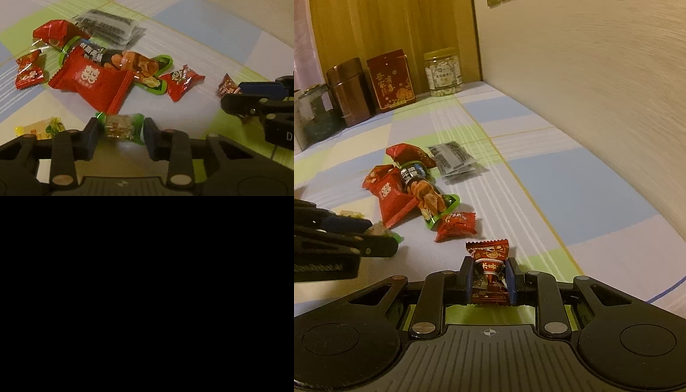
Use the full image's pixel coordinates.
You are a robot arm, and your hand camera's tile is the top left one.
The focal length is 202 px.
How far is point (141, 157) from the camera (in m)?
0.152
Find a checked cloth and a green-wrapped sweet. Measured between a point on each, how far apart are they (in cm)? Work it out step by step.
Checked cloth: pixel (195, 24), depth ≈ 27.8 cm
Green-wrapped sweet: pixel (122, 128), depth ≈ 14.9 cm
Difference across the image ≈ 15.6 cm
Depth difference = 27.8 − 14.9 = 12.9 cm
Distance = √(difference across the image² + depth difference²) = √(15.6² + 12.9²) = 20.2 cm
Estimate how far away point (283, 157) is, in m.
0.139
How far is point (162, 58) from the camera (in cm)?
20.0
